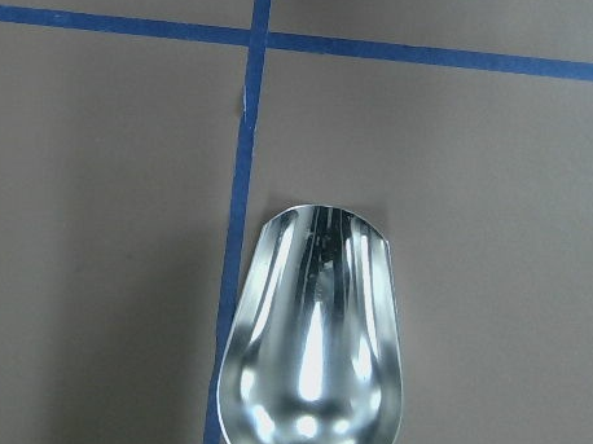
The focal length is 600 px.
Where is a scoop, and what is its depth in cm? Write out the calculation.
Position in the image: (315, 356)
Opposite edges: (231, 331), (398, 331)
Size in pixels = 398 − 231 = 167 px
Physical size ≈ 9.2 cm
Depth = focal length × physical size ÷ size in pixels = 600 × 9.2 ÷ 167 = 33.1 cm
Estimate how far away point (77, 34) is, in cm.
36.4
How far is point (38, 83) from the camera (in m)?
0.365
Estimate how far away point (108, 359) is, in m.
0.362
